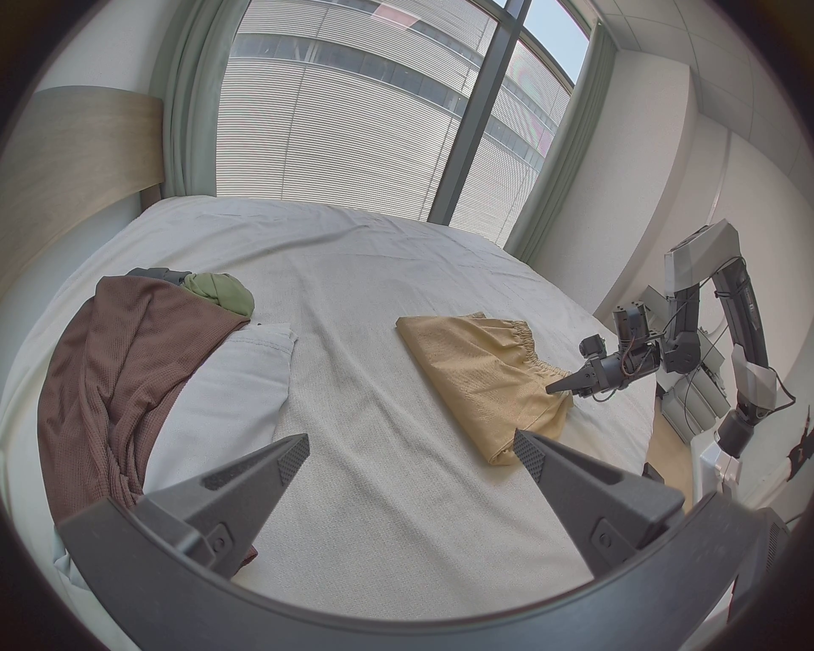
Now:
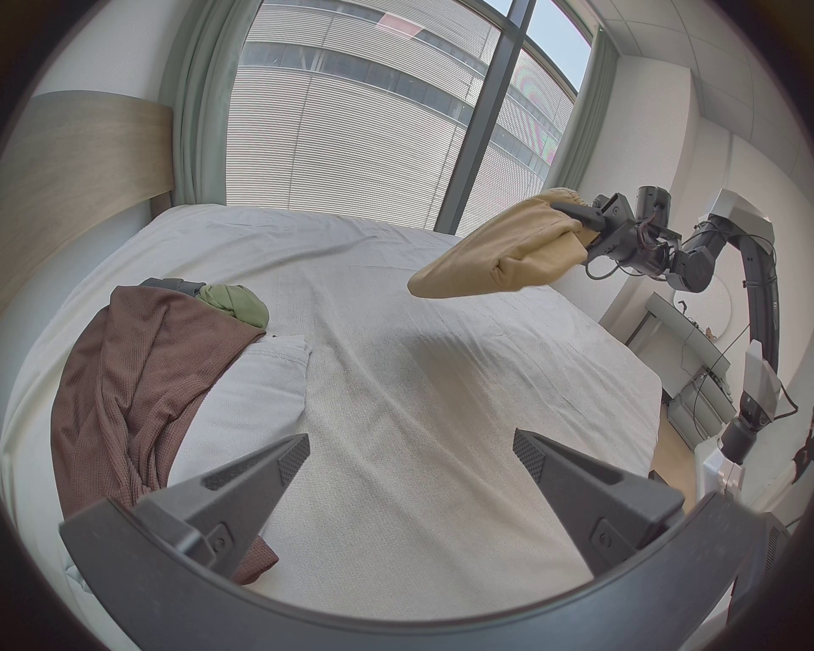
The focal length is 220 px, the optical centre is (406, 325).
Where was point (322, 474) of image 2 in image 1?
[305, 464]
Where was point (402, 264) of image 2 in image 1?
[393, 253]
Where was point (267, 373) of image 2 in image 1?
[249, 360]
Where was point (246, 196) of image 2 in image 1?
[238, 187]
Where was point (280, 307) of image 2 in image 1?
[266, 296]
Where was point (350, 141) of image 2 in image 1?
[343, 130]
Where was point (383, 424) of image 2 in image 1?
[369, 414]
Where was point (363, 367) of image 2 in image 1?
[349, 355]
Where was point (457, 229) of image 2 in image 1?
[451, 219]
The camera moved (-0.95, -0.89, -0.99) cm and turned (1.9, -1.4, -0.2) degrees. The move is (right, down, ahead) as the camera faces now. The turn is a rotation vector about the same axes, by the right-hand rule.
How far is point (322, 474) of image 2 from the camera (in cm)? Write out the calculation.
In image 1: (305, 464)
Lens distortion: too large to triangulate
Depth by eye ~ 18.3 cm
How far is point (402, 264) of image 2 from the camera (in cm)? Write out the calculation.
In image 1: (393, 253)
Lens distortion: small
Without the rotation = (393, 253) rotated by (-1.9, 1.4, 0.2) degrees = (399, 261)
Disparity in x = 399 - 402 = -3 px, too small to triangulate
Depth by eye ~ 65.7 cm
